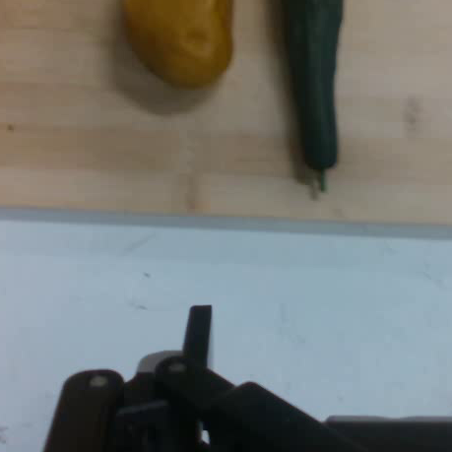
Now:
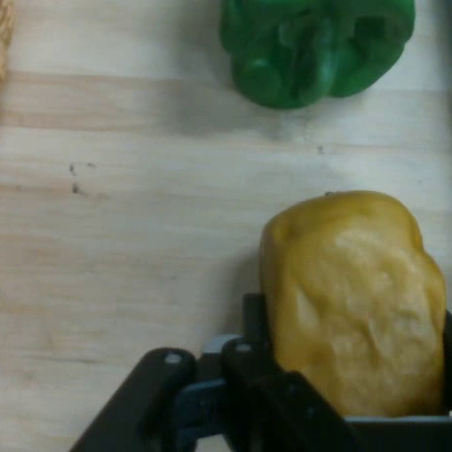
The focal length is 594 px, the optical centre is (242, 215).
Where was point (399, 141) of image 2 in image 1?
out of view
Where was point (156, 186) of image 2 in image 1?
out of view
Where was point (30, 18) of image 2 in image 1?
out of view
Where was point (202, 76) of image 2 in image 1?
out of view
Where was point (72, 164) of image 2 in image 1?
out of view
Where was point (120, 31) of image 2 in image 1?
out of view
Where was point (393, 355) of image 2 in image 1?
out of view
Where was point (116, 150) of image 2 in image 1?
out of view
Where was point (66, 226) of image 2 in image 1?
out of view
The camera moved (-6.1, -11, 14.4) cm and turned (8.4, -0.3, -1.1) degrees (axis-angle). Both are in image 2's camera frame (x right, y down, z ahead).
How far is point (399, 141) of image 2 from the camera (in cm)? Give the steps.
In image 1: out of view, so can't triangulate
Depth by eye ≈ 22.3 cm
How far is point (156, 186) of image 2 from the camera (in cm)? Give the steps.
In image 1: out of view, so can't triangulate
Depth by eye ≈ 22.3 cm
